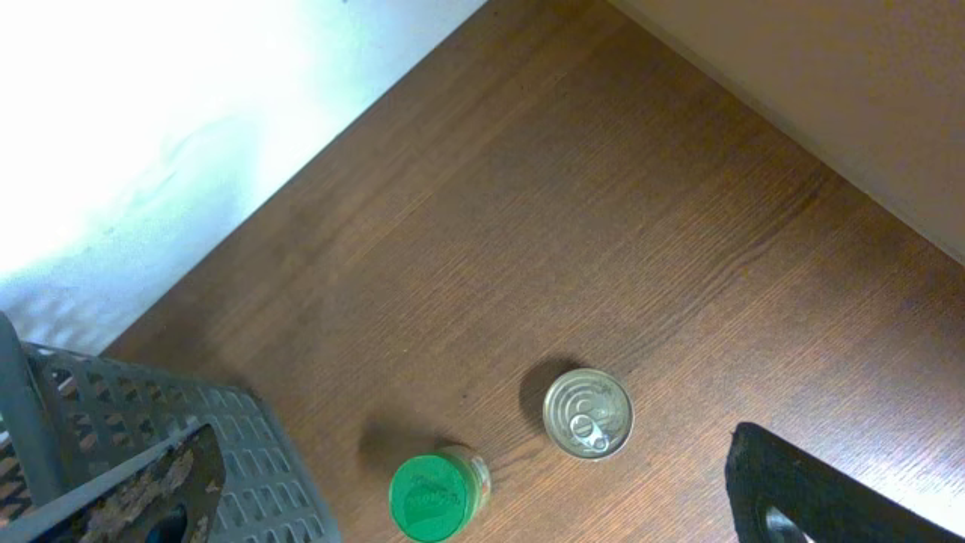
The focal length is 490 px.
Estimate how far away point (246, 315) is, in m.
0.559
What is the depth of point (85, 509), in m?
0.064
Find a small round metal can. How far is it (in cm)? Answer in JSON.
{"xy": [587, 414], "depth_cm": 41.6}
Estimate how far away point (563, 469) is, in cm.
43.9
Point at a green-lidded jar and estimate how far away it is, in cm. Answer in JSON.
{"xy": [435, 495], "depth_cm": 37.9}
